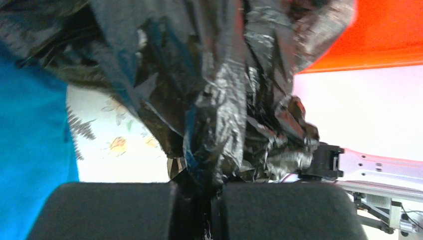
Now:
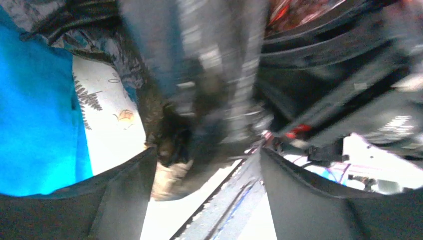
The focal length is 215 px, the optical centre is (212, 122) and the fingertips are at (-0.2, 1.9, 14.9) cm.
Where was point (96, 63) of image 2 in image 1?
[90, 92]
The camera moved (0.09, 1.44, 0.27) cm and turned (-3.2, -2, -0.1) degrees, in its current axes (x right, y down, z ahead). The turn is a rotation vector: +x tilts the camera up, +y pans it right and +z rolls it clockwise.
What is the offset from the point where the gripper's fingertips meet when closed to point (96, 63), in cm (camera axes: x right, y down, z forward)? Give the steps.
Match in image 1: (90, 92)
Lens distortion: small
With the camera's turn undone = (90, 92) rotated by (3.2, 2, 0.1) degrees = (99, 80)
Shift in y = 80 - 63 = 17 px
Pixels from centre = 80 - 122 = -42 px
Depth = (focal length * move down - pixels from centre * move ahead) / shift = (215 * 1.44 - (-42) * 0.27) / 17 = (309.6 - (-11.34)) / 17 = 320.94 / 17 = 18.9 cm
Right of the camera: about -10.4 cm
Down from the camera: about -5.2 cm
From the fingertips = (right, down, depth) - fingertips = (-10.4, -5.2, 18.9) - (-0.2, 1.9, 14.9) = (-10.2, -7.1, 4.0) cm
Would the fingertips close on that exact spot? no
